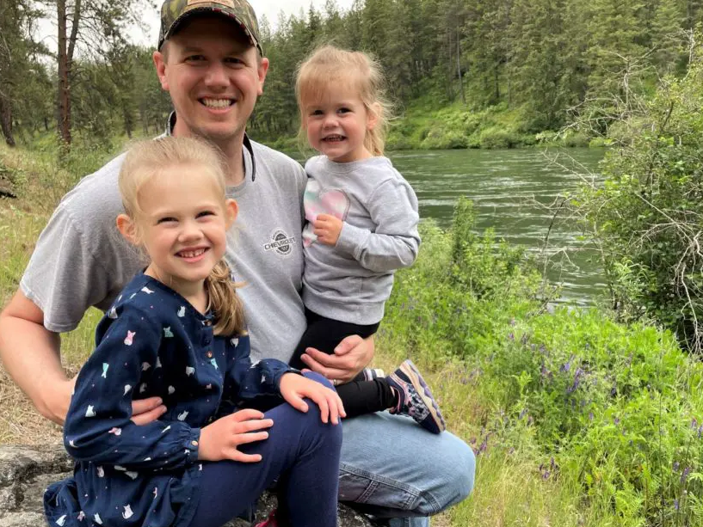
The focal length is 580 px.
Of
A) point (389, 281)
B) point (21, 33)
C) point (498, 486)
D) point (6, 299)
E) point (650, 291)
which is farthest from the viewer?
point (21, 33)

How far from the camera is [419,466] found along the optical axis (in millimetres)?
2031

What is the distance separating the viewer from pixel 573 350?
4.44 metres

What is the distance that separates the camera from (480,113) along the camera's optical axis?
47738 millimetres

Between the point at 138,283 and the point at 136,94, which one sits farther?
the point at 136,94

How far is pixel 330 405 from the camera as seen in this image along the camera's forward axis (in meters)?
1.53

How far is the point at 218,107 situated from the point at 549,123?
41430mm

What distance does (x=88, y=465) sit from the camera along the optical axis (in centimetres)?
151

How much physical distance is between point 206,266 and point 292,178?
3.14 feet

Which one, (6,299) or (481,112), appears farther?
(481,112)

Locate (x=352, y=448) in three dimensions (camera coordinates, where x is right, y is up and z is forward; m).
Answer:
(0.00, -0.65, 2.02)

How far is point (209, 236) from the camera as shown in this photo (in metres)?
1.49

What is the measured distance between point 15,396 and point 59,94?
1395cm

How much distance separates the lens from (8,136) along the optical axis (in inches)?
876

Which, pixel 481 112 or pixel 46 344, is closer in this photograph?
pixel 46 344

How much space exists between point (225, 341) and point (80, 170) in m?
10.7

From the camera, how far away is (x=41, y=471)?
1.91m

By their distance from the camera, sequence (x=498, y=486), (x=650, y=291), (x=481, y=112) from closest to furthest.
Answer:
(x=498, y=486) < (x=650, y=291) < (x=481, y=112)

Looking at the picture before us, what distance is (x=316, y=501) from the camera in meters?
1.53

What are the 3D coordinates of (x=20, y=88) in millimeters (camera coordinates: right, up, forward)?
(-10326, 5475, 18580)

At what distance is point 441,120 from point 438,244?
139 ft

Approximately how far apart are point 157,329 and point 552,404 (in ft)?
11.1

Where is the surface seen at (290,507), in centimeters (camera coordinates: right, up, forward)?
(-16, -65, 153)
